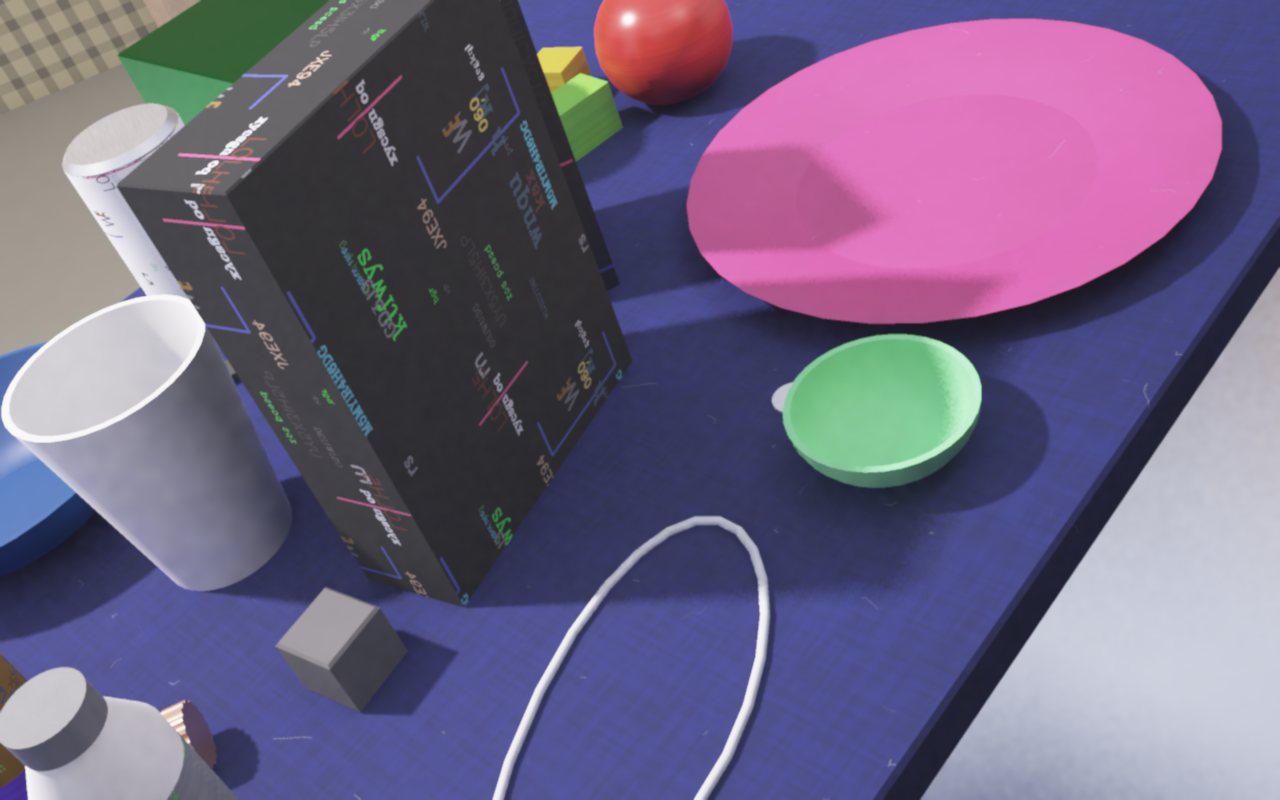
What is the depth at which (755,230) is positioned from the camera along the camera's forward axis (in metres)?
0.664

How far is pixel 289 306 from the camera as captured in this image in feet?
1.436

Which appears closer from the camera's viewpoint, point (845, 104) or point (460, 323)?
point (460, 323)

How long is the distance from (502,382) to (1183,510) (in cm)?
96.4

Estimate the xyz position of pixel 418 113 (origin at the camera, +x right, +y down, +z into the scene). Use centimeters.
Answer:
(-8.1, -10.5, 47.8)

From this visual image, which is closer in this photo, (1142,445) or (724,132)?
(1142,445)

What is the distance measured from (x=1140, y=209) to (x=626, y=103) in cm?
34.5

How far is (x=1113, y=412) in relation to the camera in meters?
0.525

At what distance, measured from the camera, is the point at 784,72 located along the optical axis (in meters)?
0.796

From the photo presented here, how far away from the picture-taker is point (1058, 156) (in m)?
0.652

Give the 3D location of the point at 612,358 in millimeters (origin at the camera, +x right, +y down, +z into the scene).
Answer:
(-13, -20, 615)

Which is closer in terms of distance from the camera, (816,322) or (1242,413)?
(816,322)

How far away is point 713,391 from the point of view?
60.0 centimetres

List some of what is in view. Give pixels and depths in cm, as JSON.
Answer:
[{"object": "cup", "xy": [162, 449], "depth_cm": 53.1}, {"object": "plate", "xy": [954, 171], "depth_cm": 66.7}]

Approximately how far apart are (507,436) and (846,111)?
11.97 inches

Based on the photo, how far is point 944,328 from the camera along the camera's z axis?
589 mm

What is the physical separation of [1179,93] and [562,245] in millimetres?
320

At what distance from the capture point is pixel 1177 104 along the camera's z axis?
2.093 feet
